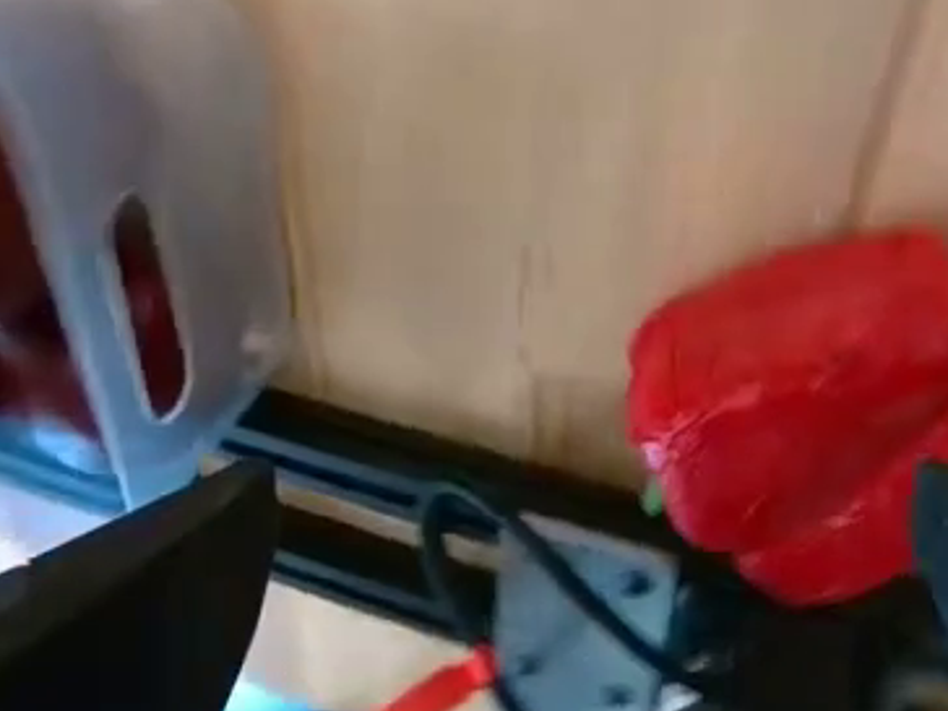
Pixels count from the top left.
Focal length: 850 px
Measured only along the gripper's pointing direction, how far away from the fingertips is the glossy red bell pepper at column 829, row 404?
48 mm
